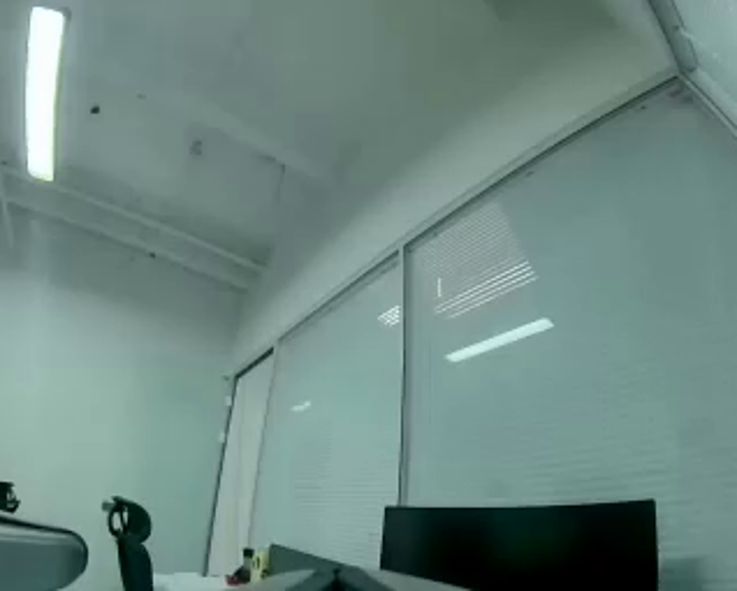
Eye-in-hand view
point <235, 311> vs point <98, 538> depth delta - 1.8 metres
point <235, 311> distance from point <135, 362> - 1.2 metres
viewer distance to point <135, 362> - 2.6 metres
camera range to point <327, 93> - 2.4 metres
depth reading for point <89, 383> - 2.3 metres
